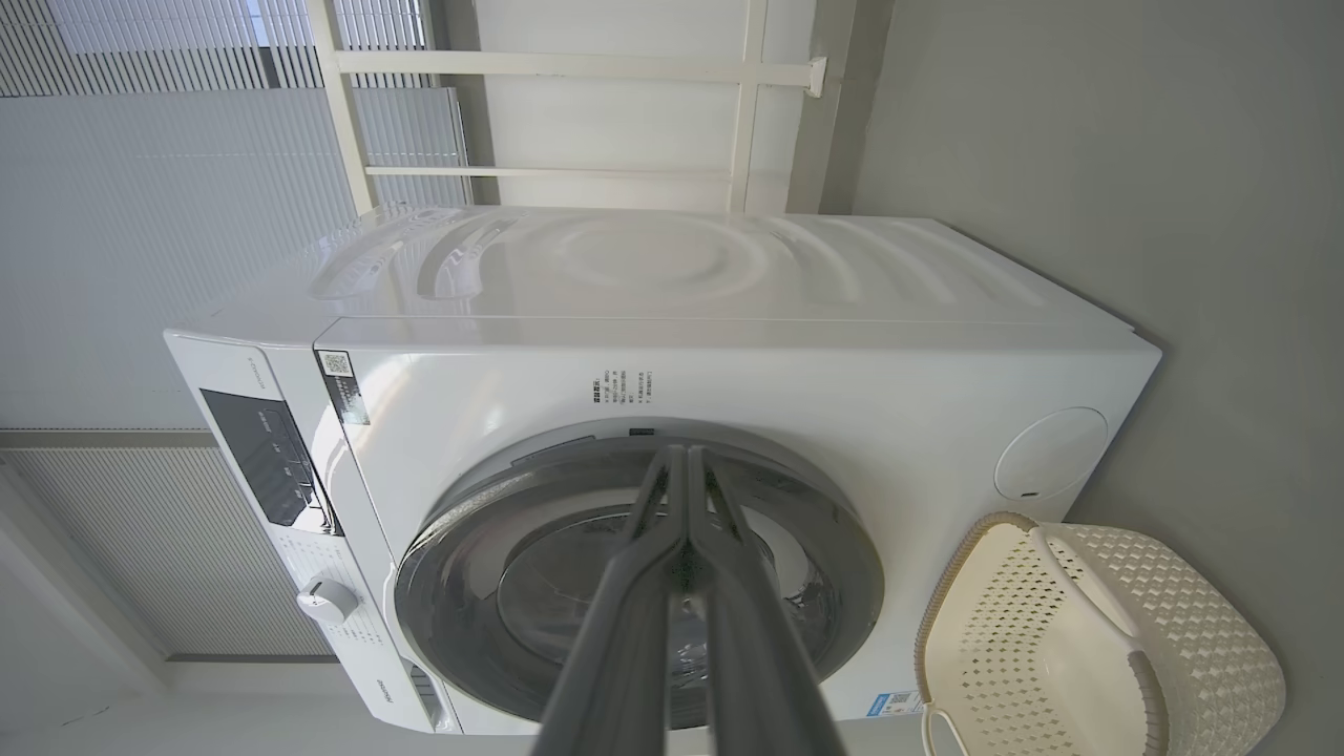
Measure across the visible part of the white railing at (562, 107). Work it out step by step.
Real span ≈ 79.4 cm
Edges: (330, 107), (755, 107)
Span in the image = 755 - 330 = 425 px
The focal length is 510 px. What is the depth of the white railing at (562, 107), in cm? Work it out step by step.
Depth = focal length · real span / span in the image = 510 · 79.4 / 425 = 95.3 cm
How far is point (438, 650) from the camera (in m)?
0.480
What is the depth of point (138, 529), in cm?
144.3
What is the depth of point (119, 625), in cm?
158.4
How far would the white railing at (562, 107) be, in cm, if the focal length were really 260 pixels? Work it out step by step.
Depth = focal length · real span / span in the image = 260 · 79.4 / 425 = 48.6 cm
